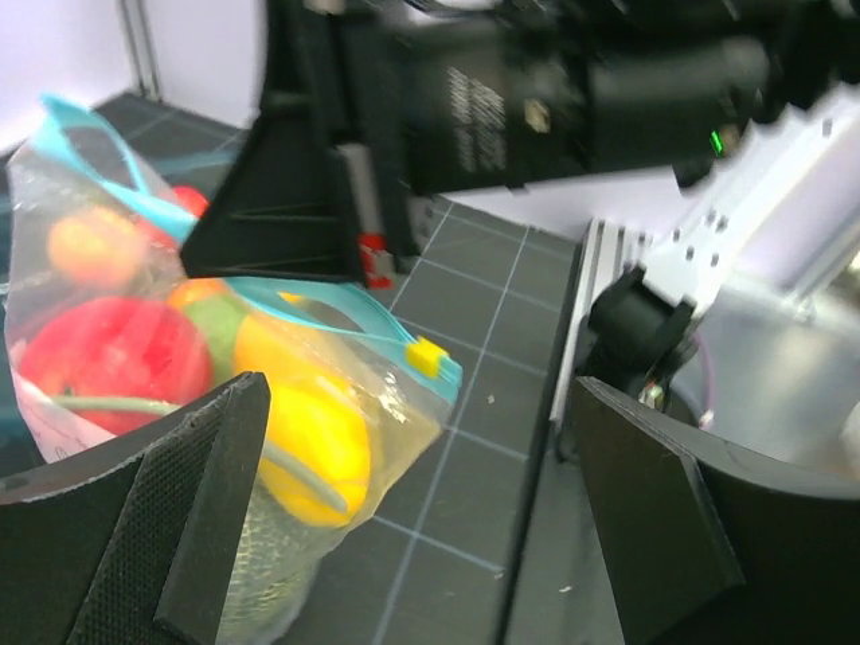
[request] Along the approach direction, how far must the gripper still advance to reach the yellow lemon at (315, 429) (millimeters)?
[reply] ~17 mm
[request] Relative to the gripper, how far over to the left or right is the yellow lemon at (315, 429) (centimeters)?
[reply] left by 4.1 cm
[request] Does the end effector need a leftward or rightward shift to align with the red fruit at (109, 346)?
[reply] left
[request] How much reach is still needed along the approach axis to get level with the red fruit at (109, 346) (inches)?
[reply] ~2.0 in
